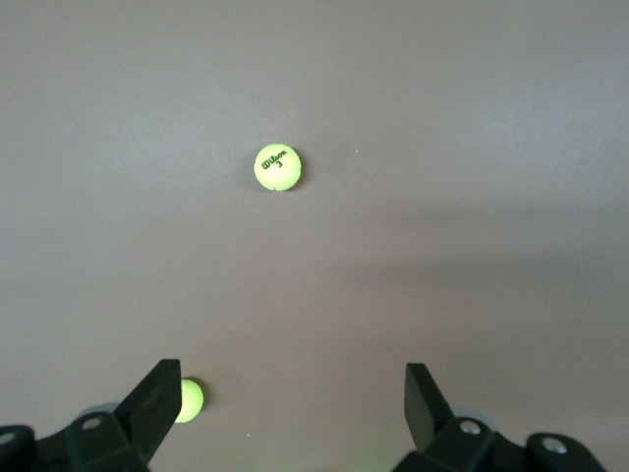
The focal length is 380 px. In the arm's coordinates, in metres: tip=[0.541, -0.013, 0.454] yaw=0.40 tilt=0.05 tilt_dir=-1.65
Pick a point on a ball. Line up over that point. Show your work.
Ball: at (278, 164)
Spot straight below the gripper: (317, 241)
Error right in the picture ≈ -0.052 m
Error up in the picture ≈ 0.120 m
Picture right, in the arm's axes = (cos(yaw), sin(yaw)) = (cos(0.40), sin(0.40)) = (0.921, 0.389)
Picture up, in the arm's axes = (-sin(yaw), cos(yaw)) = (-0.389, 0.921)
Move = error right × picture right + error up × picture up = -0.052 × (0.921, 0.389) + 0.120 × (-0.389, 0.921) = (-0.095, 0.090) m
Target = tip + move = (0.541, -0.013) + (-0.095, 0.090) = (0.446, 0.077) m
Distance to move = √((-0.095)² + 0.090²) = 0.131 m
Lined up to begin with (within 0.02 m)? 0.131 ≥ 0.02, so no
